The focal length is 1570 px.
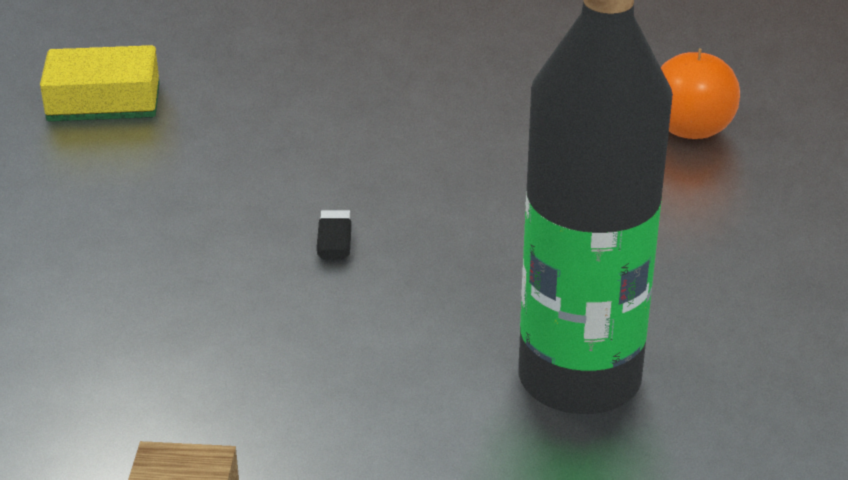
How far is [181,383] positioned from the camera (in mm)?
1110

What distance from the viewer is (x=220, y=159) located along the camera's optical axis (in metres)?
1.34

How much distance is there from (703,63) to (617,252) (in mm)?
379

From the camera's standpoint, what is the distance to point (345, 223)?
1.24m

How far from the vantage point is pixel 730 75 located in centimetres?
133.2

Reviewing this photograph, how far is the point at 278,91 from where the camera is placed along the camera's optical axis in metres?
1.43

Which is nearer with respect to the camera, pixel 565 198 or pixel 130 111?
pixel 565 198

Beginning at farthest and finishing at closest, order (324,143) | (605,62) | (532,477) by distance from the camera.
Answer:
(324,143) → (532,477) → (605,62)

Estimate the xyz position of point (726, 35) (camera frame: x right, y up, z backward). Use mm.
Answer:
(291, 196, -1511)

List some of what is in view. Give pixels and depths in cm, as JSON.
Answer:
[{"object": "plug", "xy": [334, 235], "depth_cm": 122.9}]

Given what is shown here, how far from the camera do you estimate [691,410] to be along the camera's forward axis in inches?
42.78

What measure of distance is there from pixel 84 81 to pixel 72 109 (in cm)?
3.0

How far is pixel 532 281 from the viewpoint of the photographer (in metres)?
1.04

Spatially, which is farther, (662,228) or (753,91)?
(753,91)

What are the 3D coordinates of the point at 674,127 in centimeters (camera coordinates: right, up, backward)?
(21.3, 9.6, -133.8)

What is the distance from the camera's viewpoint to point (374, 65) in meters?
1.47

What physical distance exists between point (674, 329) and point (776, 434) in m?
0.12

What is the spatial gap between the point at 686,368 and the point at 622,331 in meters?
0.10
